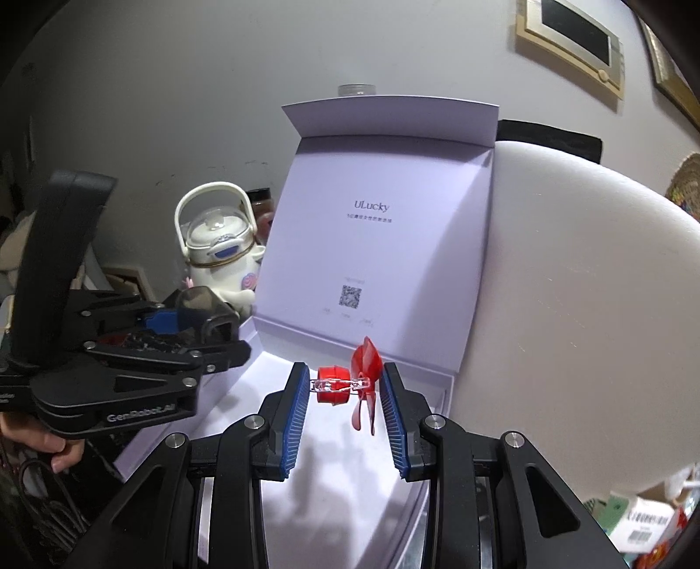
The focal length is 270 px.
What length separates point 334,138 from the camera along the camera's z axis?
27.3 centimetres

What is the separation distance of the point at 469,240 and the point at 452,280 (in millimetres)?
40

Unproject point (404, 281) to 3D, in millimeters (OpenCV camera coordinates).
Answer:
(52, -15, 234)

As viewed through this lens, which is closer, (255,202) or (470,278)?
(470,278)

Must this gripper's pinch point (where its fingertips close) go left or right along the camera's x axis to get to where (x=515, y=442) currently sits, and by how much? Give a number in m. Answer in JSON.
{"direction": "right", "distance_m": 0.050}

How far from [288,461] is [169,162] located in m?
0.710

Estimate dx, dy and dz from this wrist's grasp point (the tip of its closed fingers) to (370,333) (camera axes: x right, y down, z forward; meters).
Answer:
(0.022, -0.005, 0.113)

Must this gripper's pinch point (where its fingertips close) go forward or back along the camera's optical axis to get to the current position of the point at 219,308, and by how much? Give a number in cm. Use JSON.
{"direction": "forward", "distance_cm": 2.7}

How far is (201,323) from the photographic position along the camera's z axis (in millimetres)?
148

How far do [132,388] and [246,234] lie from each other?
0.729ft

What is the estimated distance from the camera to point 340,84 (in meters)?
0.344

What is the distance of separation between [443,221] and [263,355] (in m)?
0.249

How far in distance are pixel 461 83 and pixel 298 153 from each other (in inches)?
11.38

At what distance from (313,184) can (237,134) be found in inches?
12.18

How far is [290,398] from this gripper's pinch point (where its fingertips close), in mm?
46

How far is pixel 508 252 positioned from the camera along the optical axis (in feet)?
0.531

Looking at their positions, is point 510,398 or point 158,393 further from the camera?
point 510,398

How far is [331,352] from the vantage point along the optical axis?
262mm

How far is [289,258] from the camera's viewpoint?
0.277 meters

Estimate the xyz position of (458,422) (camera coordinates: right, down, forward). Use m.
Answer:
(0.103, 0.112, 0.210)

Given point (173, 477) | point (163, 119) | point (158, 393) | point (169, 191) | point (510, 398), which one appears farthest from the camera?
point (169, 191)

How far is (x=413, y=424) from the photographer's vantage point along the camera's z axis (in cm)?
7.4

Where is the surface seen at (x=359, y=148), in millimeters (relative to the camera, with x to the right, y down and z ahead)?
(16, -163, 260)

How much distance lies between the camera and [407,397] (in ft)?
0.293

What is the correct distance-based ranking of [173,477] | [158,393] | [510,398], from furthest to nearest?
[510,398] → [158,393] → [173,477]

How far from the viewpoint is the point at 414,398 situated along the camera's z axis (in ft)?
0.291
